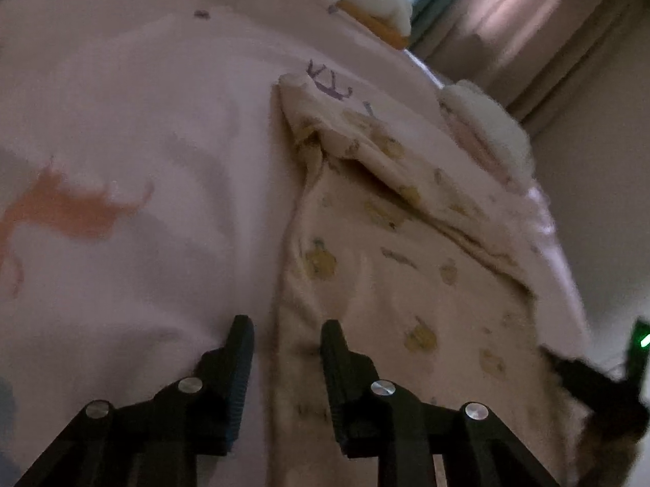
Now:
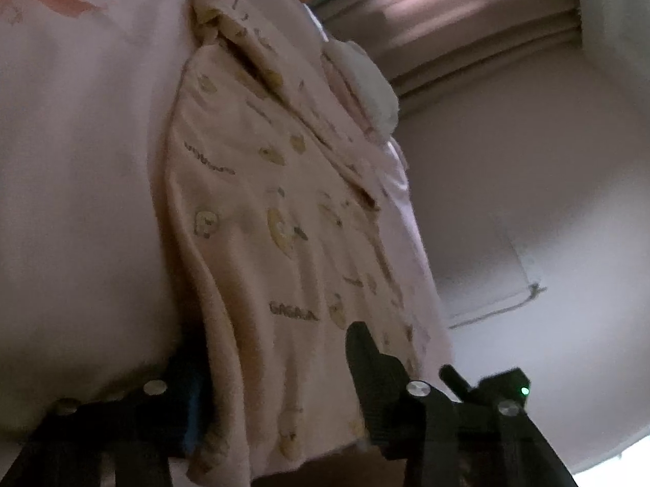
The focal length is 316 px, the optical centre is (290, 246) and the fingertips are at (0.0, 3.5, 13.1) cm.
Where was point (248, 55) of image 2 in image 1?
[370, 171]
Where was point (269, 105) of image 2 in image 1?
[409, 236]
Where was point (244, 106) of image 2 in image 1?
[380, 263]
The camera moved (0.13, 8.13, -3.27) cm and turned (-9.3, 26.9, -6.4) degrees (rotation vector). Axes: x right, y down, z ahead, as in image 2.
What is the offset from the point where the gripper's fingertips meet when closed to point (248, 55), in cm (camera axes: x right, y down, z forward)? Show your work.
Match in image 1: (370, 171)
Lens distortion: too large to triangulate
Depth ≈ 25.3 cm
Right of the camera ≈ -3.9 cm
Down from the camera ≈ -17.7 cm
From the fingertips = (right, down, depth) - fingertips = (-3.9, -17.7, 25.3) - (0.0, 3.5, 13.1) = (-3.9, -21.2, 12.2) cm
Would the fingertips close on that exact spot? no
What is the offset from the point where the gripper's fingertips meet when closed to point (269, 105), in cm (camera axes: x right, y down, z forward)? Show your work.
Match in image 1: (409, 236)
Lens distortion: too large to triangulate
Depth ≈ 26.9 cm
Right of the camera ≈ -1.9 cm
Down from the camera ≈ -12.9 cm
From the fingertips = (right, down, depth) - fingertips = (-1.9, -12.9, 26.9) - (0.0, 3.5, 13.1) = (-1.9, -16.4, 13.8) cm
Would the fingertips close on that exact spot? no
